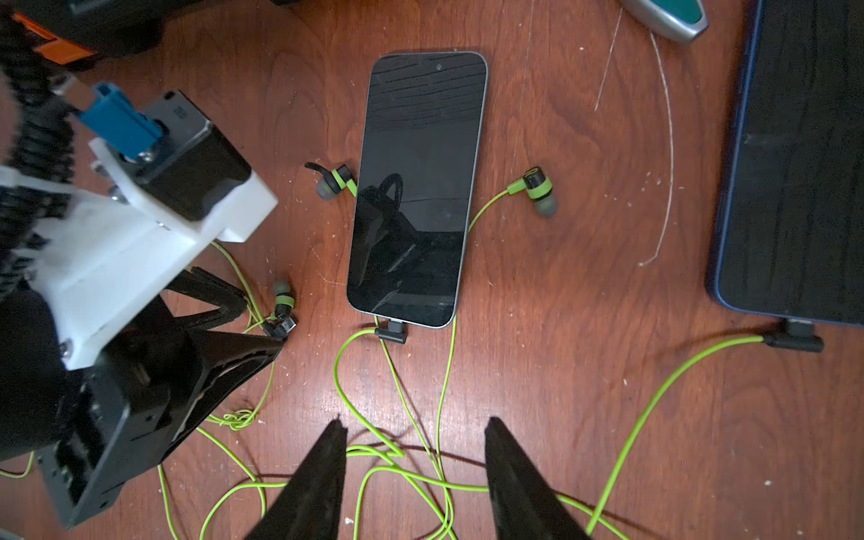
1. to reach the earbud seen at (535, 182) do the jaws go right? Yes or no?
Yes
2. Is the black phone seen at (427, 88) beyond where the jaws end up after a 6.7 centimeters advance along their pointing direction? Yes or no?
Yes
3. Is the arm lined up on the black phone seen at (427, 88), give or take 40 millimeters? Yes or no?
No
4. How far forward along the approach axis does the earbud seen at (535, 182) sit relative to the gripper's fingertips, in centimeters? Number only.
9.6
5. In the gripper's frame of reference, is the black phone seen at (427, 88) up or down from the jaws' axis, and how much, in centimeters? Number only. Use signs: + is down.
-9.4
